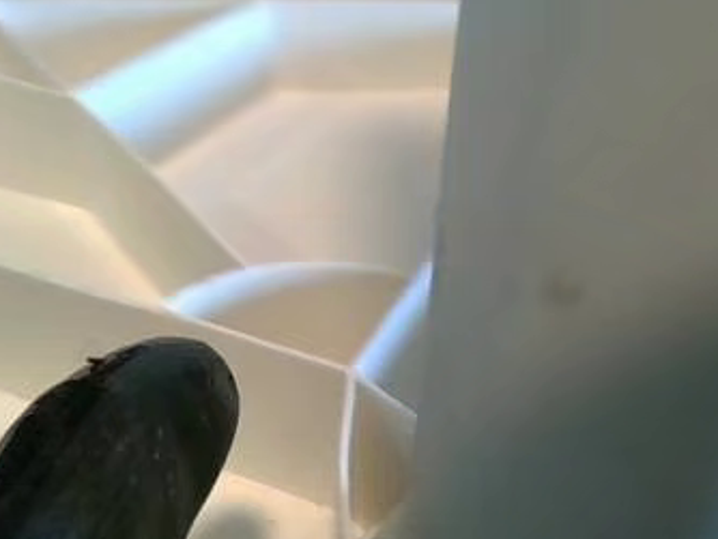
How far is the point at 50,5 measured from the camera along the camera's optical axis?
250 mm

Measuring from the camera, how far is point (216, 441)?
0.091m

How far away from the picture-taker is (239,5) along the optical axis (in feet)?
0.859

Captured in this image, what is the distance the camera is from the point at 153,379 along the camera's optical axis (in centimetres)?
8.3

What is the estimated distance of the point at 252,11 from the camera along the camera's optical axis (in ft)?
0.857

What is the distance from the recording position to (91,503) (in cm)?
6.8

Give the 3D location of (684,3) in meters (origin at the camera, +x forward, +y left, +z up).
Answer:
(0.040, -0.015, 0.013)

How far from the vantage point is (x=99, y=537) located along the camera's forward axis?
0.068 meters

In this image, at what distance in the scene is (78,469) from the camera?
0.069 meters

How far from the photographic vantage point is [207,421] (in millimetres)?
90
